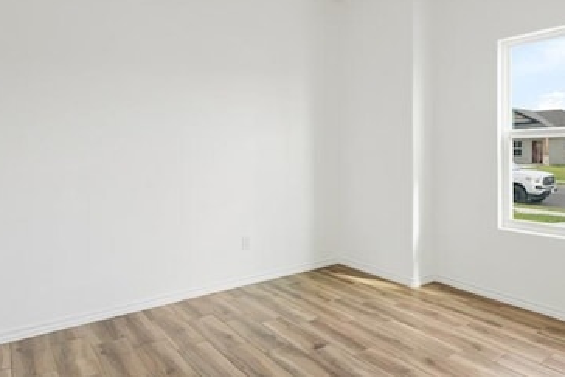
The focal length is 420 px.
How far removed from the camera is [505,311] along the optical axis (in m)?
3.09

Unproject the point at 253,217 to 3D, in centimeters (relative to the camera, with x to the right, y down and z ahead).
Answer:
(-23, 26, 407)

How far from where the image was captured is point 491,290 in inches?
132

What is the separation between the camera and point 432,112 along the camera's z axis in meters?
3.73

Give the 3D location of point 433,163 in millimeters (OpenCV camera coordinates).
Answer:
(1424, -233, 3775)

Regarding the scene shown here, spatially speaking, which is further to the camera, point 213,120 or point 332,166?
point 332,166

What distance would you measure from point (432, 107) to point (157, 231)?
259 centimetres

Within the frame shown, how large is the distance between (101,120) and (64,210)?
67cm

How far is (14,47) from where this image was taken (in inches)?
118

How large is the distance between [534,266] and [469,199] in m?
0.74

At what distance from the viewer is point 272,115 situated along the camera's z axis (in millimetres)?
4088

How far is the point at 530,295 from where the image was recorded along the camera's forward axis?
3074 millimetres

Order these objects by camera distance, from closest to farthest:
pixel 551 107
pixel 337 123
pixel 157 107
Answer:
pixel 551 107 → pixel 157 107 → pixel 337 123

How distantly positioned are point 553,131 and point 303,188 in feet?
7.76

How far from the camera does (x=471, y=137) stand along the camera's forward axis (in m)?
3.41

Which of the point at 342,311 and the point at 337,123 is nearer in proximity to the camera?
the point at 342,311

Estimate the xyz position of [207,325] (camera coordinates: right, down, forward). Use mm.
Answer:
(-493, 944, 3228)

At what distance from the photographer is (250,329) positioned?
10.2 ft

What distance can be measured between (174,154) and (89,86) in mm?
779

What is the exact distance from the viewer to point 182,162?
12.0 feet

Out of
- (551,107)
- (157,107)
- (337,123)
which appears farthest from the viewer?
(337,123)

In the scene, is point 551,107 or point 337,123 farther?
point 337,123

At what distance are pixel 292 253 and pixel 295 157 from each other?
96 centimetres
